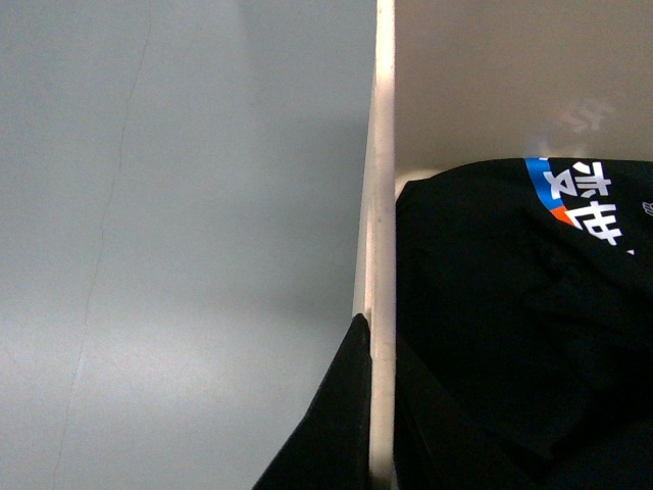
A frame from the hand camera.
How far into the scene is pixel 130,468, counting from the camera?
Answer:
0.359 m, roughly.
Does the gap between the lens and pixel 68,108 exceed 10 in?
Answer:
Yep.
